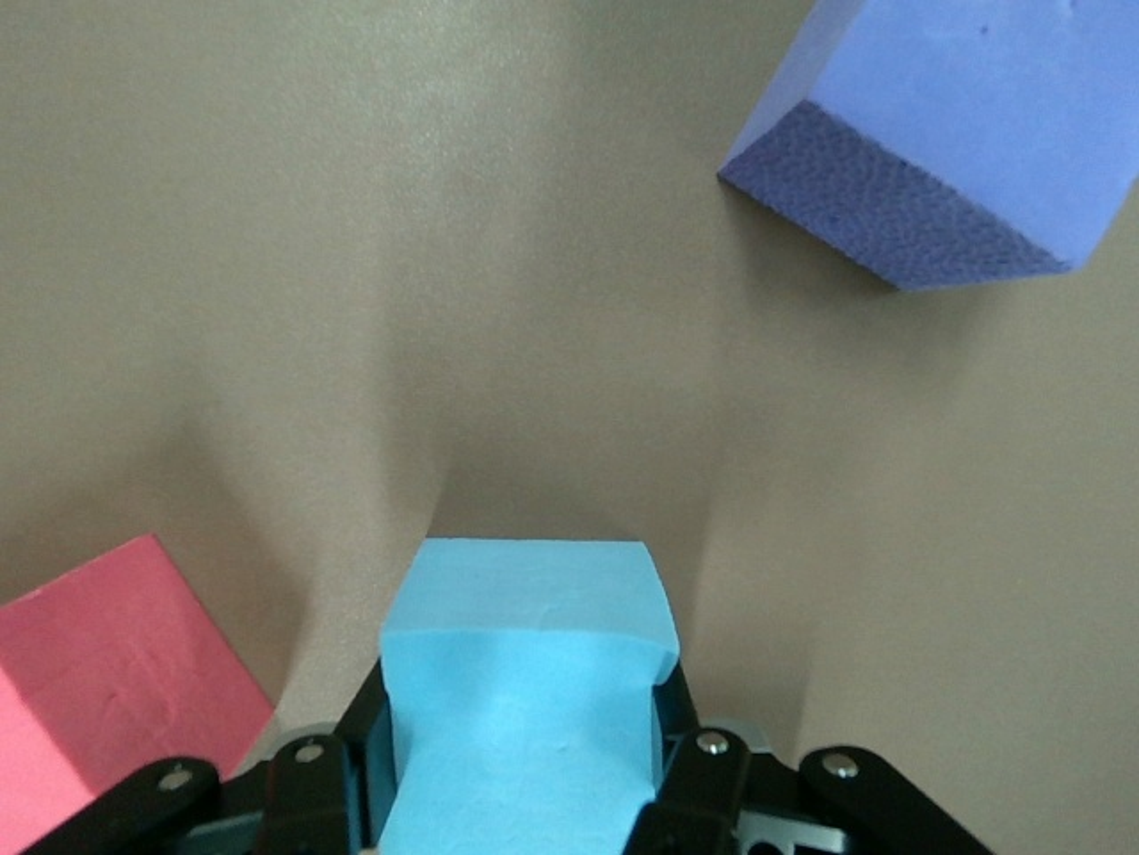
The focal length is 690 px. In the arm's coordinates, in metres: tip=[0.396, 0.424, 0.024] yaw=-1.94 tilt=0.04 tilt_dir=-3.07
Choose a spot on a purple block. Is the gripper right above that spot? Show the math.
Purple block: at (942, 141)
Where the gripper would land: (528, 681)
Error right in the image ~ 0.077 m
Error up in the image ~ 0.115 m
Image right, in the arm's axes = (cos(yaw), sin(yaw)) = (cos(-1.94), sin(-1.94)) = (-0.361, -0.933)
Image up, in the arm's axes = (-sin(yaw), cos(yaw)) = (0.933, -0.361)
Move = error right * image right + error up * image up = 0.077 * (-0.361, -0.933) + 0.115 * (0.933, -0.361) = (0.079, -0.113) m
Target = tip + move = (0.396, 0.424) + (0.079, -0.113) = (0.475, 0.311) m
Length of the move = sqrt(0.079**2 + (-0.113)**2) = 0.138 m
Lined up (within 0.02 m)? 0.138 >= 0.02, so no
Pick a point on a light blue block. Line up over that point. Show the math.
Light blue block: at (525, 688)
Where the gripper would land: (528, 681)
Error right in the image ~ 0.001 m
Error up in the image ~ 0.017 m
Image right, in the arm's axes = (cos(yaw), sin(yaw)) = (cos(-1.94), sin(-1.94)) = (-0.361, -0.933)
Image up, in the arm's axes = (-sin(yaw), cos(yaw)) = (0.933, -0.361)
Move = error right * image right + error up * image up = 0.001 * (-0.361, -0.933) + 0.017 * (0.933, -0.361) = (0.016, -0.007) m
Target = tip + move = (0.396, 0.424) + (0.016, -0.007) = (0.412, 0.417) m
Length of the move = sqrt(0.016**2 + (-0.007)**2) = 0.017 m
Lined up to begin with (within 0.02 m)? 0.017 < 0.02, so yes
